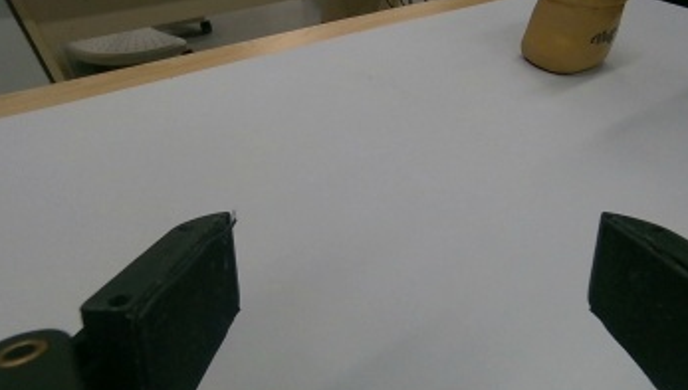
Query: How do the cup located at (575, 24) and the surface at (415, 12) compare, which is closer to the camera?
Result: Of the cup located at (575, 24) and the surface at (415, 12), the shallower in depth is the cup located at (575, 24).
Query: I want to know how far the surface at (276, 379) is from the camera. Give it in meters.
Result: The z-distance from the camera to the surface at (276, 379) is 0.181 metres.
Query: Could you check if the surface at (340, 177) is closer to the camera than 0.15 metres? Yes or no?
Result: No
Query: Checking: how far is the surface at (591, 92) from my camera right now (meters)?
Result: Measured from the camera, the surface at (591, 92) is 0.363 metres away.
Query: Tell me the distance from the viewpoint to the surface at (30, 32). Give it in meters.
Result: From the viewpoint of this photo, the surface at (30, 32) is 1.184 metres away.
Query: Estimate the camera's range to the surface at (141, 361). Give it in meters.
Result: From the lens, the surface at (141, 361) is about 0.064 metres away.
